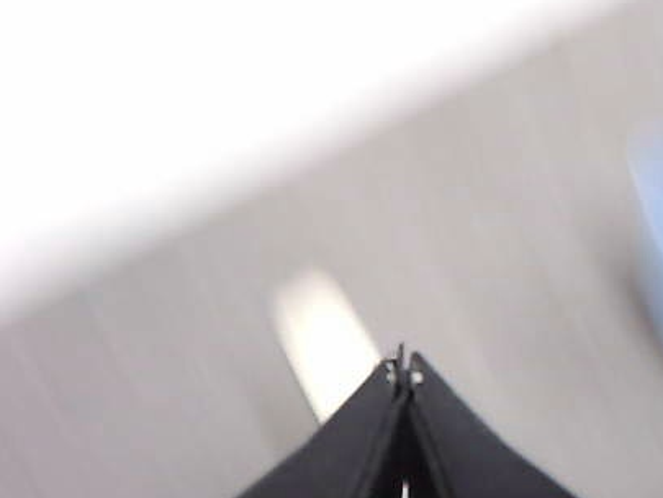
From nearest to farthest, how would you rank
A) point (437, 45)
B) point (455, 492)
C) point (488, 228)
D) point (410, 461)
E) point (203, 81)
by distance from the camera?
point (455, 492) → point (410, 461) → point (488, 228) → point (203, 81) → point (437, 45)

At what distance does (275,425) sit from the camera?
0.531 m

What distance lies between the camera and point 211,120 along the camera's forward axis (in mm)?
802

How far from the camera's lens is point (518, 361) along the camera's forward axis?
0.527 m

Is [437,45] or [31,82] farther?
[437,45]

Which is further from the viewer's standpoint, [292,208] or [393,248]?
[292,208]

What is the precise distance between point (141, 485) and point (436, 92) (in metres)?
0.503

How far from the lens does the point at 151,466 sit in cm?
52.9

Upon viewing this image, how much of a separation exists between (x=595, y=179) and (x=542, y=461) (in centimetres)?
29.5

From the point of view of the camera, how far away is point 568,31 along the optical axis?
836mm

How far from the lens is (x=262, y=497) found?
0.085 metres

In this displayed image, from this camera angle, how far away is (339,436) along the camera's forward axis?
0.325ft

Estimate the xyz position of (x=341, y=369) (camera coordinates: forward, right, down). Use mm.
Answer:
(482, 7, 77)

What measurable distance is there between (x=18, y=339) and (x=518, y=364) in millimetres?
414

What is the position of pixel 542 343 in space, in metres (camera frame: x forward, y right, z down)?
(0.535, 0.154, 0.069)

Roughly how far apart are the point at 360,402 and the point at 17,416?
544 mm

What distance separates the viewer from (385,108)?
0.802 meters

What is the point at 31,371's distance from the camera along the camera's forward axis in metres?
0.623

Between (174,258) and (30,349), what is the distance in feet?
0.452

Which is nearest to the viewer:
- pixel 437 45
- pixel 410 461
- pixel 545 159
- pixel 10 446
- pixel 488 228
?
pixel 410 461

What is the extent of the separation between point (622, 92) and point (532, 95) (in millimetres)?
91

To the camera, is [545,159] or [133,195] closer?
[545,159]

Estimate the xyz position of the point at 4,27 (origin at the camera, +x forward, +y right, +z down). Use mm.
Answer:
(662, -277, -190)
